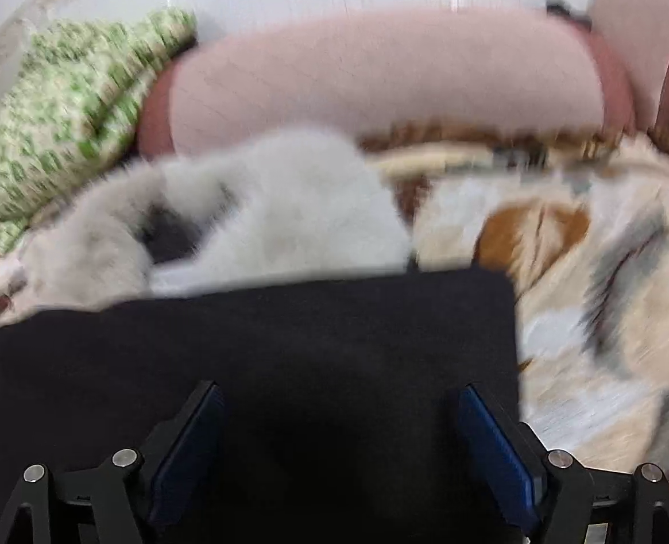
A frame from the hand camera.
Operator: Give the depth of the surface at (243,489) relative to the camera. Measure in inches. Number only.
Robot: 4.0
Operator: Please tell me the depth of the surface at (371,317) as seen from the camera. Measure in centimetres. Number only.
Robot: 14.7
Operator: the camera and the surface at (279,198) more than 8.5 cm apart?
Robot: yep
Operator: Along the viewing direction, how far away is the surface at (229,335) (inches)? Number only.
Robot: 5.5
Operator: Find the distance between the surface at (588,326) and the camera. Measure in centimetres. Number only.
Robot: 18.9
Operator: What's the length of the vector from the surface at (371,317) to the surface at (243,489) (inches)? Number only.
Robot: 3.4
